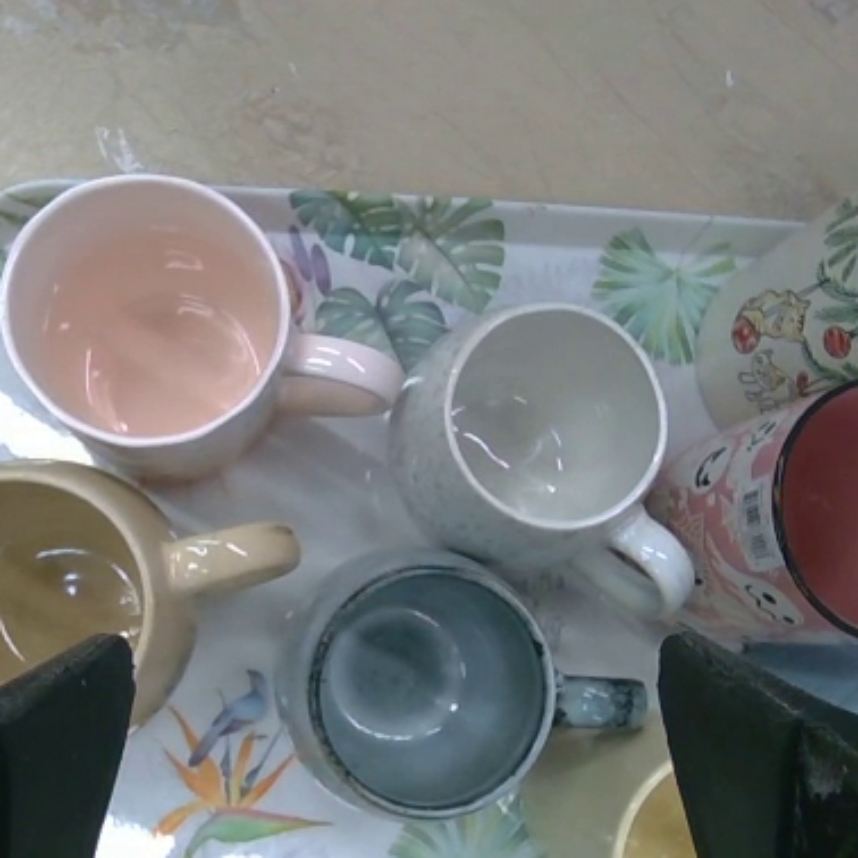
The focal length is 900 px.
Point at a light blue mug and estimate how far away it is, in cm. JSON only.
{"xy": [423, 695], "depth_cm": 36.1}
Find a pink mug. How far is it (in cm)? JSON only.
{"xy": [843, 518], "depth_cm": 35.4}
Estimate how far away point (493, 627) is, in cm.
31.8
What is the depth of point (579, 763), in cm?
32.9
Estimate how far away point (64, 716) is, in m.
0.121
